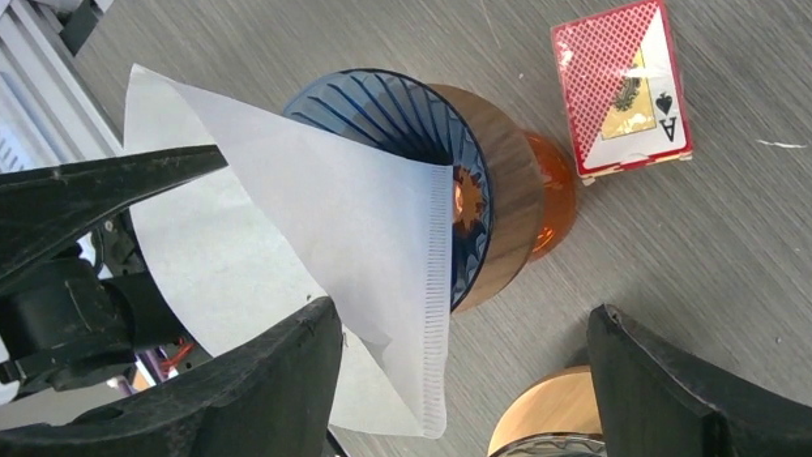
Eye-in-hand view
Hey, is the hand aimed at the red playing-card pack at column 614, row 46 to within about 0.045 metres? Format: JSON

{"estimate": false}

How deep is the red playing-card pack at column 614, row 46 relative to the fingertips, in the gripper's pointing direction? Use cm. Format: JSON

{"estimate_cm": 21.5}

